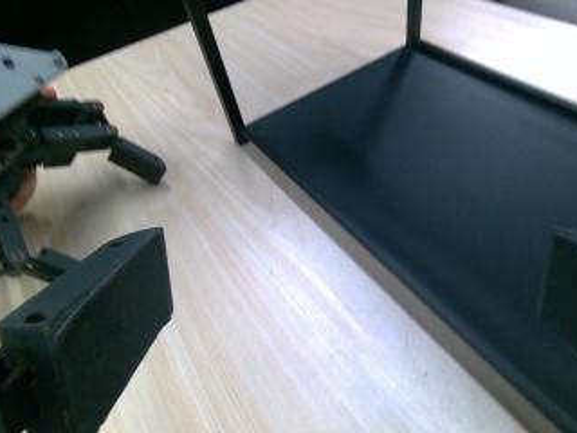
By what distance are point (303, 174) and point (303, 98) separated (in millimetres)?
100

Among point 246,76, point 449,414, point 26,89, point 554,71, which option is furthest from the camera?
point 246,76

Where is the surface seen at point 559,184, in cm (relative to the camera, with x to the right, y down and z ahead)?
(17.2, -2.0, 23.4)

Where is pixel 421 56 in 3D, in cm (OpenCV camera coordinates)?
(12.8, -15.4, 36.7)

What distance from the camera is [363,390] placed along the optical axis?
18.5 centimetres

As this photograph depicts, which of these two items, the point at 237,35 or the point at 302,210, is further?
the point at 237,35

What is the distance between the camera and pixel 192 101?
0.398 m

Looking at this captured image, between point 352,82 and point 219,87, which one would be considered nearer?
point 219,87

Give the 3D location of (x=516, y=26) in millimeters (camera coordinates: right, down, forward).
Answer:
(235, -197, 385)

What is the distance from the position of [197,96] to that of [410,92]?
0.210m

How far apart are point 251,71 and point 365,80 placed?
0.127 m

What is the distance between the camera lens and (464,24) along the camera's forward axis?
0.404 metres

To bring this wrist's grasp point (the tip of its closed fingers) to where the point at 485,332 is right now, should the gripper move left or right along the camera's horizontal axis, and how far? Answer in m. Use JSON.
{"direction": "right", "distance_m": 0.081}

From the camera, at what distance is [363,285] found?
0.223 m

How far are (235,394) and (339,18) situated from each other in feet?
1.430

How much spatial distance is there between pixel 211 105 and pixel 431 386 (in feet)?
1.026

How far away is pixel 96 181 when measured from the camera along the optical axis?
1.102ft

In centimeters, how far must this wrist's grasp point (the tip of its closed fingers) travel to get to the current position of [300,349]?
11.5

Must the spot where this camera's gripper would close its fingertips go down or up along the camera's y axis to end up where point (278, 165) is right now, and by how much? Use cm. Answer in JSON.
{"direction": "up", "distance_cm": 4.5}

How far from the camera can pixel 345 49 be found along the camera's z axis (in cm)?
41.5

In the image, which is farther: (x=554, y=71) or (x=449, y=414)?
(x=554, y=71)

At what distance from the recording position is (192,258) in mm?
261

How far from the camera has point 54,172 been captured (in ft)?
1.168

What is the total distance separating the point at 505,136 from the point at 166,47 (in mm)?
412

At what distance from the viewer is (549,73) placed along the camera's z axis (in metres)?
0.323

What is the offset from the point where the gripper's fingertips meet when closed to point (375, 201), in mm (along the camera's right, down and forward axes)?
(40, -17, 143)

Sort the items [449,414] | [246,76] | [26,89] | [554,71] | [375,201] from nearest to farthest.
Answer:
[449,414] → [26,89] → [375,201] → [554,71] → [246,76]
